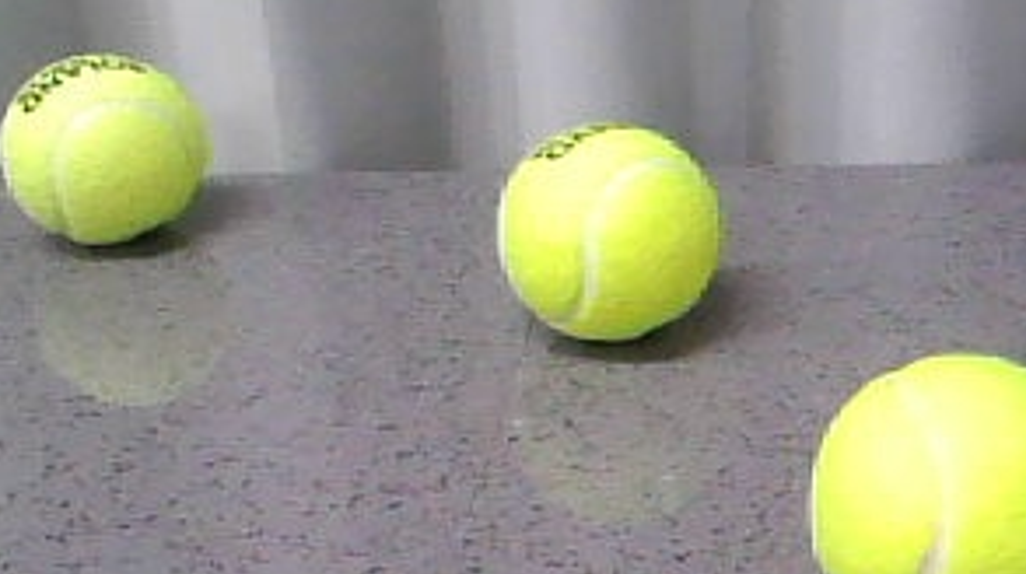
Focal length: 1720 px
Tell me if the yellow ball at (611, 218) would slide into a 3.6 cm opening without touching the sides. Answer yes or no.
no

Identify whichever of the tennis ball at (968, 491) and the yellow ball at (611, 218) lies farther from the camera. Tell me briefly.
The yellow ball is the farther one.

